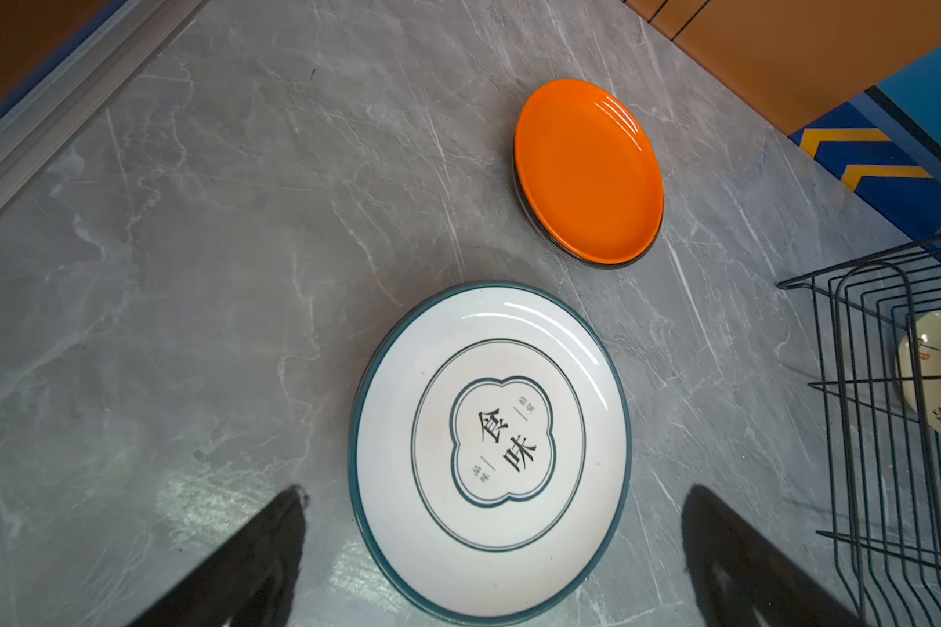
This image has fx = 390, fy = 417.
To line up with the orange plate at [588, 170], the gripper should sidestep right.
The vertical direction in the picture that takes the orange plate at [588, 170] to the cream plate at [488, 460] is down.
